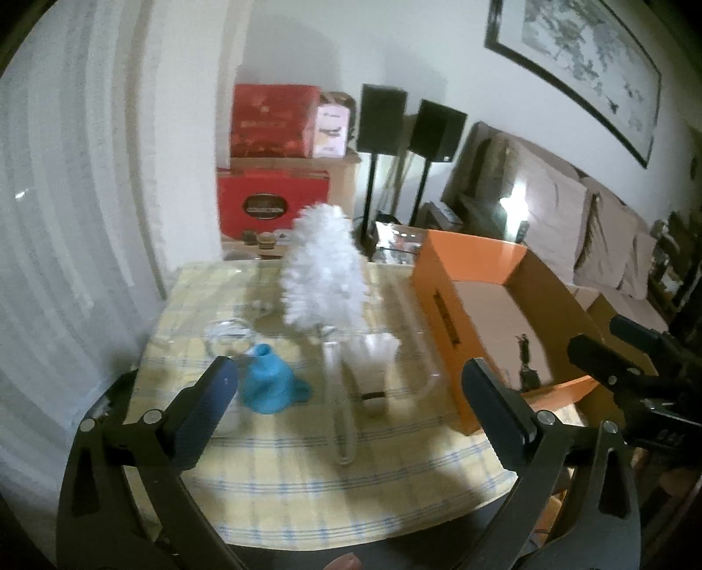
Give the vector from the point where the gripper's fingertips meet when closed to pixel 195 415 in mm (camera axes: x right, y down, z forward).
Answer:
(-47, 6, -64)

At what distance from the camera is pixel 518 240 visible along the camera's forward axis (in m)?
0.70

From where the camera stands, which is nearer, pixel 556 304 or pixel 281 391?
pixel 281 391

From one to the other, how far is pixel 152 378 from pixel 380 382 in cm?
26.4

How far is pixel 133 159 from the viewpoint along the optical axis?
0.834 feet

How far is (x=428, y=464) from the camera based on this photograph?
0.22 metres

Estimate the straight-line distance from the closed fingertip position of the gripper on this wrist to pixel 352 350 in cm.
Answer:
14.2

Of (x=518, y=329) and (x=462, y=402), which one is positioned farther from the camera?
(x=518, y=329)

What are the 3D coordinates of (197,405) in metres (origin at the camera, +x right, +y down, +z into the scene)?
(-0.047, 0.038, 0.069)

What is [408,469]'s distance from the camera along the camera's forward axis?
21.5 centimetres

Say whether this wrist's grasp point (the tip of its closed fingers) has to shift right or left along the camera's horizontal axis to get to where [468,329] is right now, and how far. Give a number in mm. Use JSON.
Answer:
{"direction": "right", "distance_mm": 127}

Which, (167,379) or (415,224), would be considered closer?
(167,379)

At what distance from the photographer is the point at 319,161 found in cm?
68.6

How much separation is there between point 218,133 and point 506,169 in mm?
1004

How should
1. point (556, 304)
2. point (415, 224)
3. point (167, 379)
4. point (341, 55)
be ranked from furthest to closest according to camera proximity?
point (415, 224), point (341, 55), point (556, 304), point (167, 379)

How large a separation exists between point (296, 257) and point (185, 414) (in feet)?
0.76

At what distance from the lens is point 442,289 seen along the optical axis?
0.34 meters

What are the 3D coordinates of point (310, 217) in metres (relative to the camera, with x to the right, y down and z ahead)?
(-0.048, -0.082, 0.330)

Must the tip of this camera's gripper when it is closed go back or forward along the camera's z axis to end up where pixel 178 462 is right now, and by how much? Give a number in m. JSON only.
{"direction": "back", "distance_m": 0.078}

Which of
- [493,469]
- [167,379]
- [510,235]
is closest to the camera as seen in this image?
[493,469]

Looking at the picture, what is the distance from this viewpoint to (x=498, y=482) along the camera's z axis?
19.8 centimetres

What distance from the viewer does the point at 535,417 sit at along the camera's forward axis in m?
0.06

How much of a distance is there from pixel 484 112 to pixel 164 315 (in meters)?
1.32

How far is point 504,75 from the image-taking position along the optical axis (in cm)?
79.3

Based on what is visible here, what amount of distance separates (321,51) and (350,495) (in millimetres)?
1220

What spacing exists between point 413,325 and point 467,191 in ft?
3.10

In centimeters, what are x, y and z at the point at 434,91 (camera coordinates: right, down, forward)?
(35.5, -79.4, 88.1)
